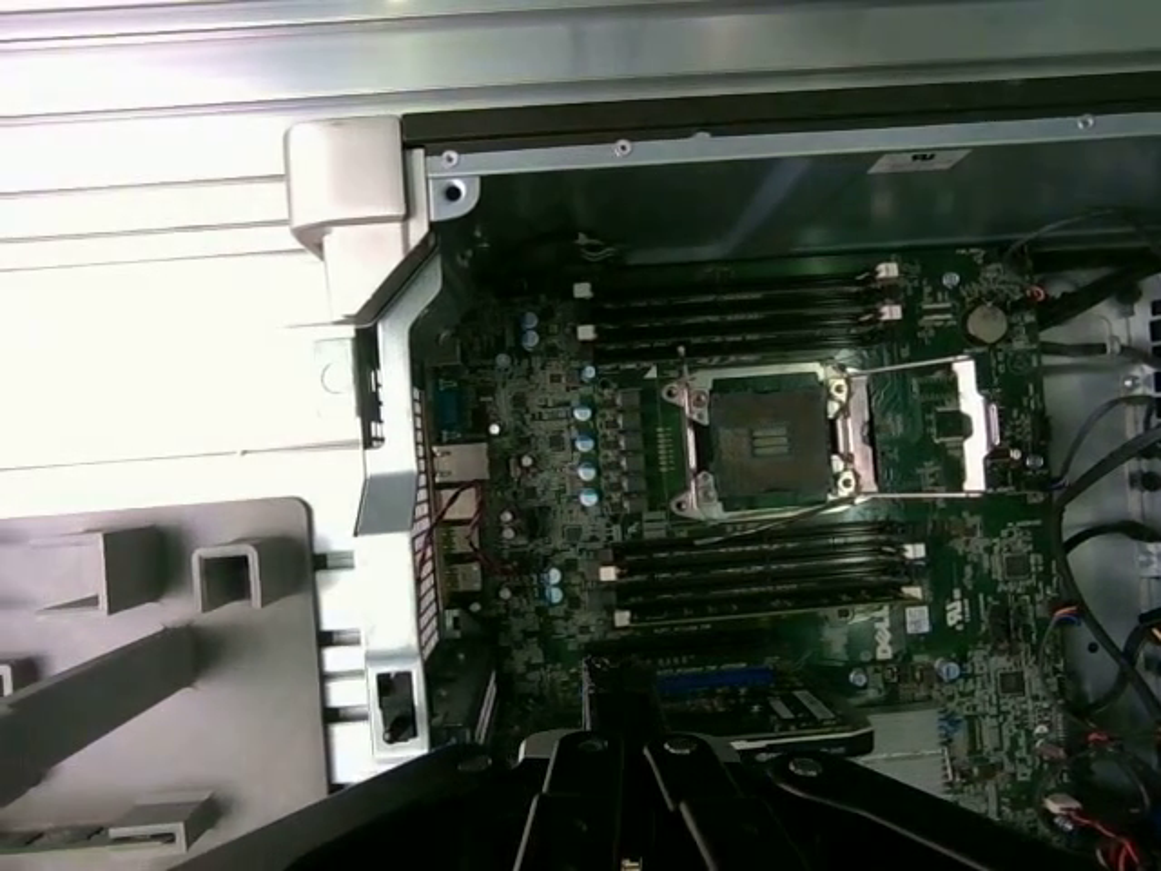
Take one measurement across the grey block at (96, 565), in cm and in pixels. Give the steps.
Physical size ≈ 3.7 cm
Endpoints: (94, 531), (101, 613)
Size in the image = √((101 - 94)² + (613 - 531)²) = 82 px
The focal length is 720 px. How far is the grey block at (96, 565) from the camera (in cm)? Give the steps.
Distance = focal length · physical size / size in the image = 720 · 3.7 / 82 = 32.5 cm
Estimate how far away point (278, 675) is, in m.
0.363
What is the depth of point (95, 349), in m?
0.369
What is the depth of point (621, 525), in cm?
35.4
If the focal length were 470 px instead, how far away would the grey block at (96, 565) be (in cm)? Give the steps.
Distance = focal length · physical size / size in the image = 470 · 3.7 / 82 = 21.2 cm
